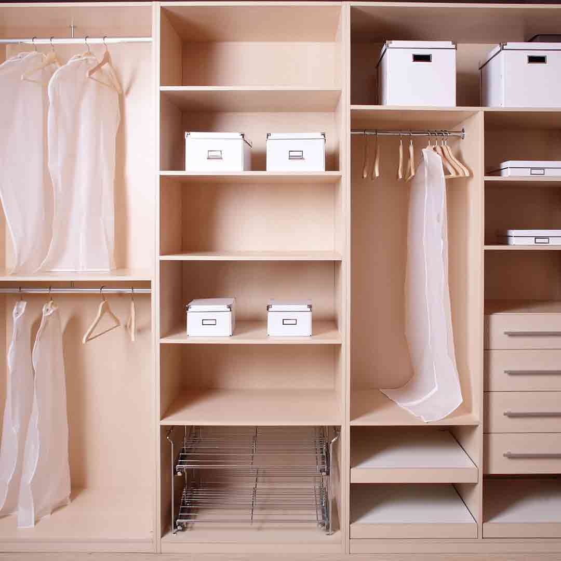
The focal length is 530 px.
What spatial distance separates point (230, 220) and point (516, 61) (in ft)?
5.21

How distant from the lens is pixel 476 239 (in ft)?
8.09

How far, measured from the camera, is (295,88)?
241 centimetres

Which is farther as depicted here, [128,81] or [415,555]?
[128,81]

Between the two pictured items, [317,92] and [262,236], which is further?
[262,236]

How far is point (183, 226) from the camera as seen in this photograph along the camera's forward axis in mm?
2918

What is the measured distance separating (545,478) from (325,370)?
1.36m

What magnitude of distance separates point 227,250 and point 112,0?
4.64 ft

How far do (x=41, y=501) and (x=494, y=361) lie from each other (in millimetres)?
2293

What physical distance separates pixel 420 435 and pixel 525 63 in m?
1.92

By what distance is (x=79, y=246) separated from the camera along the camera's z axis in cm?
264

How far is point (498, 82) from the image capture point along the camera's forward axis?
2.48 meters

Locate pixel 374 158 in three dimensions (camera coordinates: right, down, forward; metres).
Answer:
(0.51, -0.66, 2.89)

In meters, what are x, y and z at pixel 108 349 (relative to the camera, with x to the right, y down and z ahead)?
(-0.95, 0.38, 2.94)

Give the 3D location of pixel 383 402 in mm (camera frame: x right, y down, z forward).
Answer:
(520, 617, 2688)

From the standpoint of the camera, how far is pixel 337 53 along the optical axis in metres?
2.67

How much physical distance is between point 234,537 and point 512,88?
8.01 feet

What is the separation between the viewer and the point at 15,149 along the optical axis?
260 centimetres

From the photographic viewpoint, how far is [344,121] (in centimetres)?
242

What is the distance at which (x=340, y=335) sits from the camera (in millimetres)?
2496
